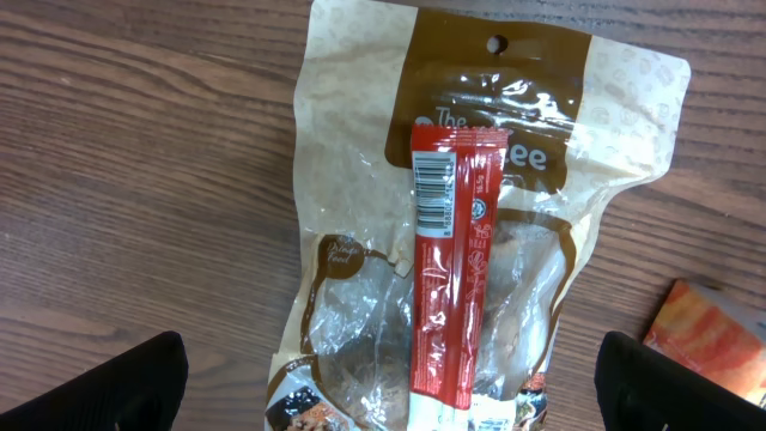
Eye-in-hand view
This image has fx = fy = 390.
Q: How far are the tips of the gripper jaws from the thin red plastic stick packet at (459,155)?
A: roughly 75 millimeters
